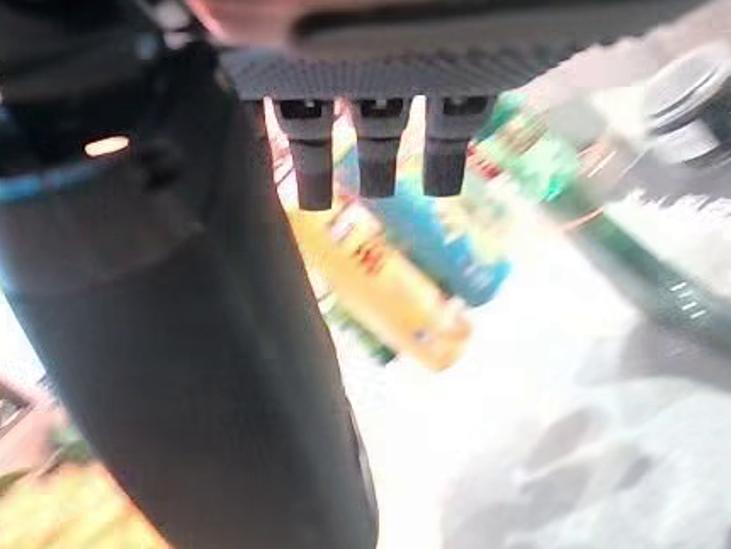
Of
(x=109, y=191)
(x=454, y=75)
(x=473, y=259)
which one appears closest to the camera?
(x=109, y=191)

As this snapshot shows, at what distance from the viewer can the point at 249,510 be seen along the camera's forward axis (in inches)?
2.91

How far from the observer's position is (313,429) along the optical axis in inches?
2.76

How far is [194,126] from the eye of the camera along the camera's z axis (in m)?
0.048

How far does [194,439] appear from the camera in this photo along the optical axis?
0.208 feet

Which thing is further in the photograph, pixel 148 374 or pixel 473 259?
pixel 473 259

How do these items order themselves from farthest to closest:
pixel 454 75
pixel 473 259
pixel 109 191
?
1. pixel 473 259
2. pixel 454 75
3. pixel 109 191

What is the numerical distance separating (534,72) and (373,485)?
0.239 ft

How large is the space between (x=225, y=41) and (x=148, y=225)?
2.1 centimetres

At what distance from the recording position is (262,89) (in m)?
0.076

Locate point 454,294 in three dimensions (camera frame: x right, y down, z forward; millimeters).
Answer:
(73, 16, 437)

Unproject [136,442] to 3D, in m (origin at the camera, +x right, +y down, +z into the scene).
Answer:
(-0.028, 0.020, 0.063)

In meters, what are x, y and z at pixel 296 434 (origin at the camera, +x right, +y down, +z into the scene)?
(-0.009, 0.021, 0.068)

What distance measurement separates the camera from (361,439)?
3.48 inches

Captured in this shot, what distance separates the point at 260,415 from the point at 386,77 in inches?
1.92

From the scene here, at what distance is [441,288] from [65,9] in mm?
404

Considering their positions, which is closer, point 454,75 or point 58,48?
point 58,48

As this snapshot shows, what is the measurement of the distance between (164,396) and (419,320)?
36.0 cm

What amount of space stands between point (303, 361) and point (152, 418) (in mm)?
19

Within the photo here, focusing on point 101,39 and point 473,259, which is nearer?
point 101,39

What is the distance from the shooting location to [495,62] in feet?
0.217

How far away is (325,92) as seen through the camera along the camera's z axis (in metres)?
0.078

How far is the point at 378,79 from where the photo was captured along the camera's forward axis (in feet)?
0.239
